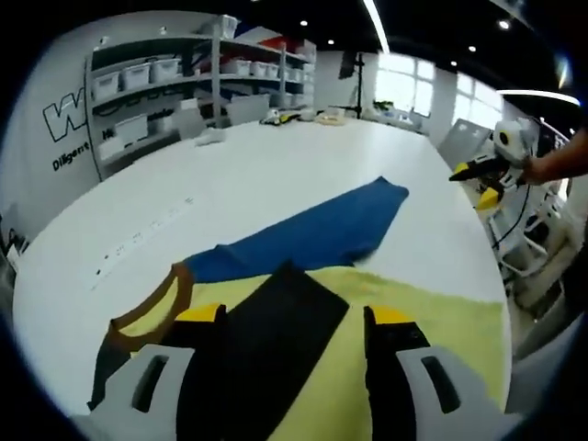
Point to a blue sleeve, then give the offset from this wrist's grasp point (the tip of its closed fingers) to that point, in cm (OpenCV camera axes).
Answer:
[317, 230], offset (3.0, -3.6, 15.3)

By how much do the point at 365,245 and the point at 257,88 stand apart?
3.917m

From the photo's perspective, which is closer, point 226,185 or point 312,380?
point 312,380

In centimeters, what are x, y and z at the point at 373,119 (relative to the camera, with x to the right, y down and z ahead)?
(120.3, -159.5, 265.0)

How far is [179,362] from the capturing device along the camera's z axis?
48 millimetres

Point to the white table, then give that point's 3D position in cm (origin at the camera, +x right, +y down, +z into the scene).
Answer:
(276, 165), at (-5.6, -13.9, 48.4)

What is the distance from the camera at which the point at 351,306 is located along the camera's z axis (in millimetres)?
181

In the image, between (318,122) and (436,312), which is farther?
(318,122)

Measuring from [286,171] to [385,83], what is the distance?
557.1cm

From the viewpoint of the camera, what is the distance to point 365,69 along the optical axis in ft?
12.826

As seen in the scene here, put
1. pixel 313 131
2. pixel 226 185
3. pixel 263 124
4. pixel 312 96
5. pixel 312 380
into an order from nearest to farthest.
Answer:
pixel 312 380 < pixel 226 185 < pixel 313 131 < pixel 263 124 < pixel 312 96

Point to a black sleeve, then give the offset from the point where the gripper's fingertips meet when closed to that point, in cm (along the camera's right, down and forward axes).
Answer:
(276, 340), offset (-1.7, 5.5, 2.4)

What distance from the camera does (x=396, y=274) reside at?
21.5cm

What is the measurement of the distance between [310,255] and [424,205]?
0.293 m

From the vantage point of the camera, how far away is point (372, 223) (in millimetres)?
293

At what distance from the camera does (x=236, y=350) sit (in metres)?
0.136

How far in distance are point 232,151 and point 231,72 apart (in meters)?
2.421

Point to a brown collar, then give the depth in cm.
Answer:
(152, 308), 15.7 cm

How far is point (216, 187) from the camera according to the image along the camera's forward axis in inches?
15.10

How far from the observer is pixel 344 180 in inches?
16.68

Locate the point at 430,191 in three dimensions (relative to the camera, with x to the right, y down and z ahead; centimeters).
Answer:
(33.7, -7.3, 41.0)
